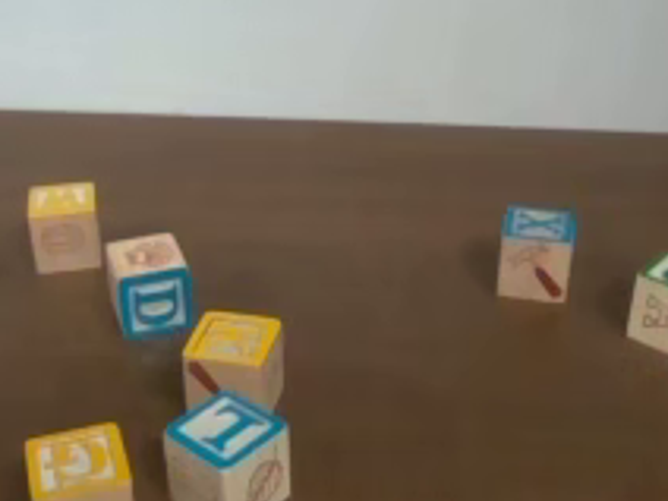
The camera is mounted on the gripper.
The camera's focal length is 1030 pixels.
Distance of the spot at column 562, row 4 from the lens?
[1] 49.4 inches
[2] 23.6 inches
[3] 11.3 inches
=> 2
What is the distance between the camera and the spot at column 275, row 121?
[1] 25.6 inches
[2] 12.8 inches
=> 1
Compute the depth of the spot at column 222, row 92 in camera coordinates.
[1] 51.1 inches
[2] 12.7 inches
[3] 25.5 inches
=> 3
